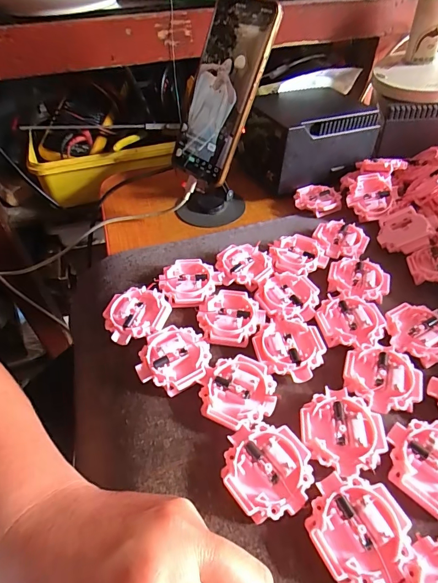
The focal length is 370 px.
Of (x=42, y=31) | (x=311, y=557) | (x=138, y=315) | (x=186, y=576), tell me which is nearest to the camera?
(x=186, y=576)

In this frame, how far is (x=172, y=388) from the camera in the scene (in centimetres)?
27.2

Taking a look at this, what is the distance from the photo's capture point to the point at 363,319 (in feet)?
0.998

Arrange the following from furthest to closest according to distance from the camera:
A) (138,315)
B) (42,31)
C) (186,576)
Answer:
(42,31) → (138,315) → (186,576)

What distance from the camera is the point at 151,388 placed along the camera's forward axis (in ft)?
0.912

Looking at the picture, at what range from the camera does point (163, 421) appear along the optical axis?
263 millimetres

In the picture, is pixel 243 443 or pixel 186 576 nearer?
pixel 186 576

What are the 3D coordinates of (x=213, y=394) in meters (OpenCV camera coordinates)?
(-0.004, 0.072, 0.263)

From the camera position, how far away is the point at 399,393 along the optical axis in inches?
10.23

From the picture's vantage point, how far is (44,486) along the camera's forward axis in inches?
7.87

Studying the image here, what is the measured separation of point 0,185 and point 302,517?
0.565 meters

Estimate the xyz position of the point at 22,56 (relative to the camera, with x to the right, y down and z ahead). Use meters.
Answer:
(-0.210, -0.252, 0.390)

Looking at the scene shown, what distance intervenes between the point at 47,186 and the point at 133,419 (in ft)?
1.293

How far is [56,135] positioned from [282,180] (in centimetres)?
34.9

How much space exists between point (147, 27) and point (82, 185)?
22.6 cm

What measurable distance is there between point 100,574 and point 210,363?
15.0 centimetres

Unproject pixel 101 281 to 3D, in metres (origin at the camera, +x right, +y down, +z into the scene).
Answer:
(-0.115, -0.010, 0.363)

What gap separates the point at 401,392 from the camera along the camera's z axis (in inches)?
10.21

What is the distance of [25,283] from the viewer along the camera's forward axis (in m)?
0.603

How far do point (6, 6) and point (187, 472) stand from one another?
464mm

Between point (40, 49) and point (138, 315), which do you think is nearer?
point (138, 315)

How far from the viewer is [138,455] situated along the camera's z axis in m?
0.250

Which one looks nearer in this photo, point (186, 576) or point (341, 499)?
point (186, 576)
